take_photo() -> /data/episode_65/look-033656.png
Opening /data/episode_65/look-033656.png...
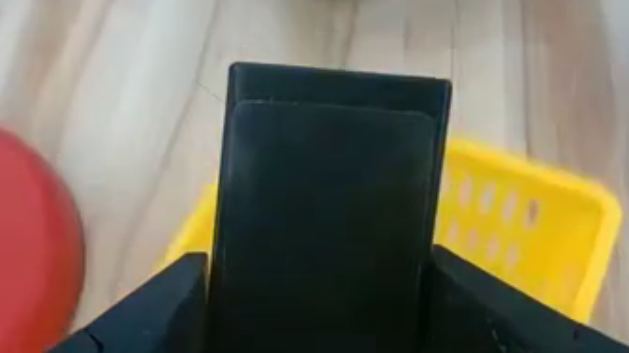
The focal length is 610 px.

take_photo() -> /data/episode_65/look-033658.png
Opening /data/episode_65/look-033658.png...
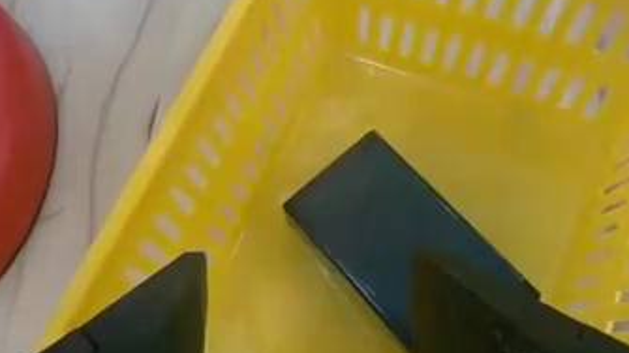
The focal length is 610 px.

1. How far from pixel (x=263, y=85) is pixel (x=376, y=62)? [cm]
4.8 centimeters
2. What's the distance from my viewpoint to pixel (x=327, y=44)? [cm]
19.2 centimeters
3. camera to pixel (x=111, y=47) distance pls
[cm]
21.4 centimeters
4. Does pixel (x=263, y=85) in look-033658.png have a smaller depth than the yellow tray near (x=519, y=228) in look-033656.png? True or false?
True
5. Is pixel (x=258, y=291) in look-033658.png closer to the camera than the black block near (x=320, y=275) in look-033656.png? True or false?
False
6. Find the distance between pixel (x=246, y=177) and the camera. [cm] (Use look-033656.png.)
9.3 centimeters
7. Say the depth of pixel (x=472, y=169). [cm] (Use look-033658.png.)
18.7 centimeters
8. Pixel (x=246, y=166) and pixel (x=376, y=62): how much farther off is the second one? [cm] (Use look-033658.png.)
2.6 centimeters
